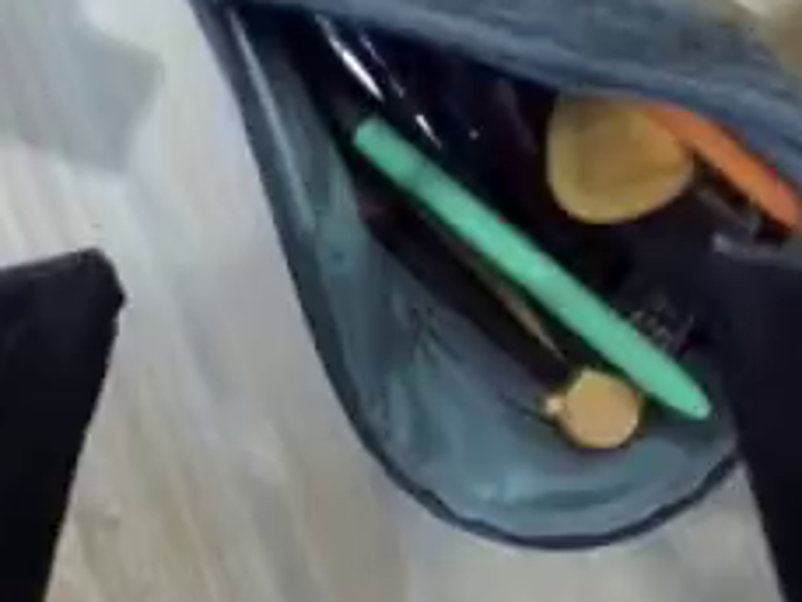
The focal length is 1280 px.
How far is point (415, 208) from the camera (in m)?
0.34
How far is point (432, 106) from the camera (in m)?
0.34
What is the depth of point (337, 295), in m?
0.30
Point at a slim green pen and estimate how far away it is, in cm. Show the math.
Position in the image: (530, 267)
Edges: (357, 125), (707, 416)
Size in the image = sqrt((707 - 357)^2 + (416 - 125)^2) = 455 px
Real size ≈ 11.4 cm
Distance = focal length * real size / size in the image = 1280 * 11.4 / 455 = 32.1 cm
